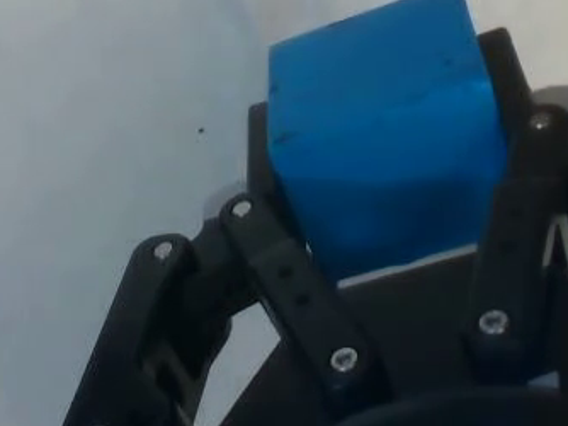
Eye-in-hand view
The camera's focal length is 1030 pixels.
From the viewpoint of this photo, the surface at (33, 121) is 0.429 metres away.
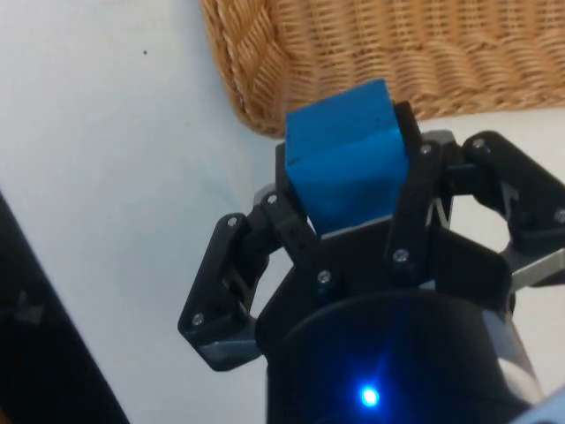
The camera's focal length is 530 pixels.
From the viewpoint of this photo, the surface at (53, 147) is 0.450 metres away.
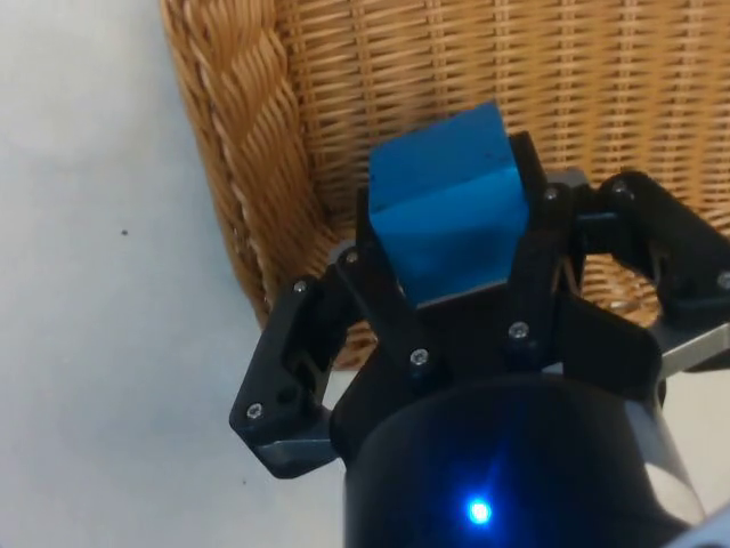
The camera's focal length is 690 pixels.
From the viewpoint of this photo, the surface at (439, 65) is 0.282 metres away.
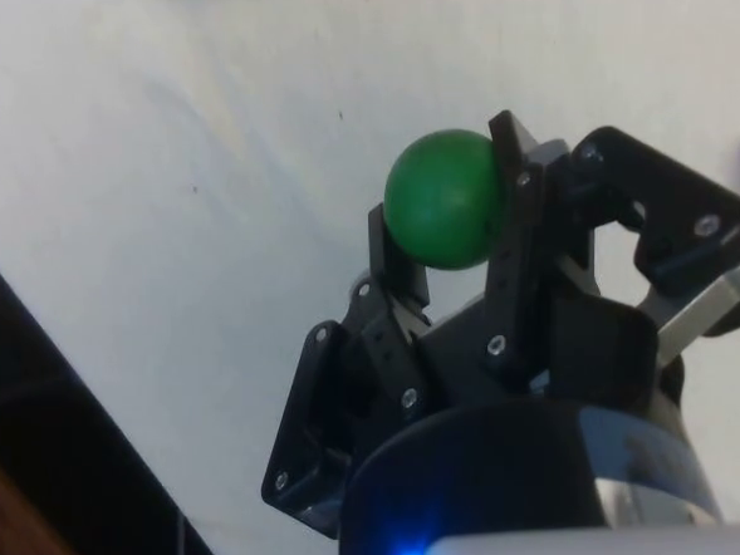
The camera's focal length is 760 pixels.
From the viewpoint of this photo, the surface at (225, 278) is 0.540 metres away.
